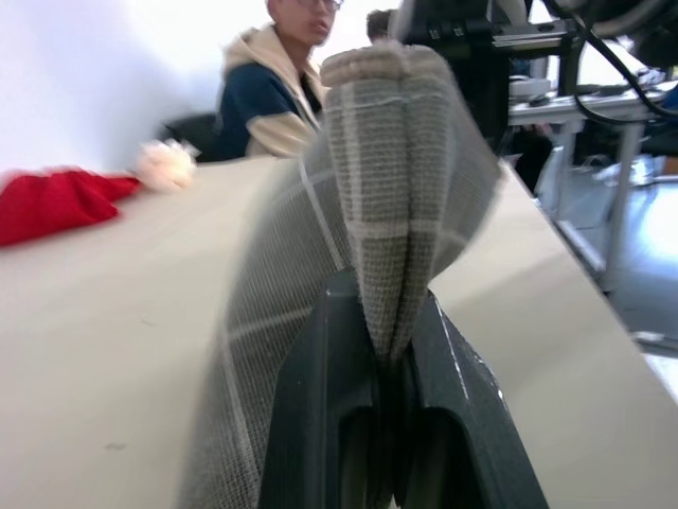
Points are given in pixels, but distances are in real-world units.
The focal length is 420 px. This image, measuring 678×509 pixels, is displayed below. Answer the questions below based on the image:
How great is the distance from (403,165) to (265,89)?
3.131 ft

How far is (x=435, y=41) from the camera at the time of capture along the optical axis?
18.7cm

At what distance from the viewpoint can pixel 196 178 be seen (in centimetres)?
69.8

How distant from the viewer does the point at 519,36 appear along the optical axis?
0.19 m

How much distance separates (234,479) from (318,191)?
7.6 cm

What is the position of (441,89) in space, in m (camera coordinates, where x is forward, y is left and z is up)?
(0.065, -0.016, 0.026)

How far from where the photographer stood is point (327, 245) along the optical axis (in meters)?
0.11

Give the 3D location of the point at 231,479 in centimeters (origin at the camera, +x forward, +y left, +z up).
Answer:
(8.0, 2.1, -4.4)

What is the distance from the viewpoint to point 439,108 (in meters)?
0.06

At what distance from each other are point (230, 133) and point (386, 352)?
39.16 inches

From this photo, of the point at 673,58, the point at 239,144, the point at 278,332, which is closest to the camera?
the point at 278,332

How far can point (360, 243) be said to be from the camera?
0.06m

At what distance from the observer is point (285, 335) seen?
9.8 centimetres

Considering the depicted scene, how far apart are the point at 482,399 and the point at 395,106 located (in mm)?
45

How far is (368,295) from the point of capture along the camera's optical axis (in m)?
0.06

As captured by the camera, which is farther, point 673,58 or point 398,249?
point 673,58

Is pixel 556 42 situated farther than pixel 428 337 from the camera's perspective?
Yes

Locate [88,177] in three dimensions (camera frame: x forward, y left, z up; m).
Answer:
(0.541, 0.327, 0.103)

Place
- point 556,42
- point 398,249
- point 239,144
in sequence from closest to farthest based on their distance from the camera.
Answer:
point 398,249 → point 556,42 → point 239,144

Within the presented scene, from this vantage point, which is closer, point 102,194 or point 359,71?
point 359,71

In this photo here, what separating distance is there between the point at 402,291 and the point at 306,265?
0.05m

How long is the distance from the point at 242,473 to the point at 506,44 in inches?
8.05

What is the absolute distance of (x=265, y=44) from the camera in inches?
37.51
